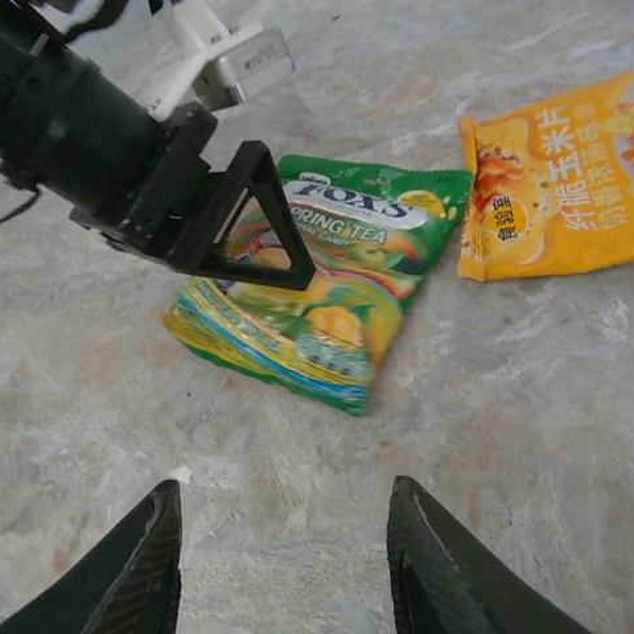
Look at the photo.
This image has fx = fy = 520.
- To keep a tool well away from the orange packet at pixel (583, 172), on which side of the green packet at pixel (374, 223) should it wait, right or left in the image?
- left
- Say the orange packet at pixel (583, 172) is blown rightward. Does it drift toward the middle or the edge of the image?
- the edge
